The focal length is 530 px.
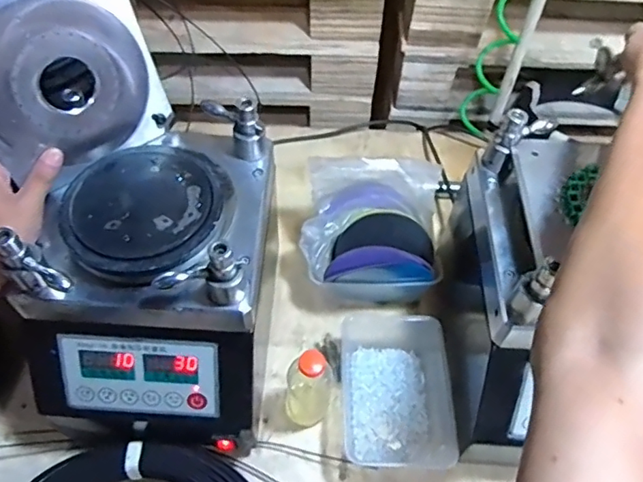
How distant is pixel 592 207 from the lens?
0.356 m

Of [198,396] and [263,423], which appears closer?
[198,396]

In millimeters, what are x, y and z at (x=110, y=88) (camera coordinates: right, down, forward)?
(-212, -153, 523)

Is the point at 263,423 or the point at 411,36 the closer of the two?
the point at 263,423

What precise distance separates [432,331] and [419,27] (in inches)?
20.40

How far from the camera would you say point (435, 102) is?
3.286 feet

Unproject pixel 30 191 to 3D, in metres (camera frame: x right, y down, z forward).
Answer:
(-0.273, -0.046, 0.489)

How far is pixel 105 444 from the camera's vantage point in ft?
1.919

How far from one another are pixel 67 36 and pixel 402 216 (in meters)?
0.417

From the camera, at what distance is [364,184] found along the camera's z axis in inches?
27.96

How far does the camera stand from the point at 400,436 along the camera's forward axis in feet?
2.045

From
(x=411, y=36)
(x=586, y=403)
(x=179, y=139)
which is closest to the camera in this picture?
(x=586, y=403)

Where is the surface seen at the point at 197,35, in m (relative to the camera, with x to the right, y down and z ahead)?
(-0.223, -0.372, 0.948)

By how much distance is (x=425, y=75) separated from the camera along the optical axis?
0.957m

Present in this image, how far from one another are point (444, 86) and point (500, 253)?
565mm

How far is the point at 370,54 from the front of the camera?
961mm

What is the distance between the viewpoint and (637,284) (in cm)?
29.3

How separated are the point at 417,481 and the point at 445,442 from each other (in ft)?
0.180

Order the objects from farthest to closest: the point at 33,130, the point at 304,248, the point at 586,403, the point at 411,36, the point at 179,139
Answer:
the point at 411,36, the point at 304,248, the point at 179,139, the point at 33,130, the point at 586,403

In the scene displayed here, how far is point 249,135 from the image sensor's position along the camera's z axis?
1.770ft

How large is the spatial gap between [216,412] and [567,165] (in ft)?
1.386

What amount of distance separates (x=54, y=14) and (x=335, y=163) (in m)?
0.358

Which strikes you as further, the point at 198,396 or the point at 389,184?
the point at 389,184
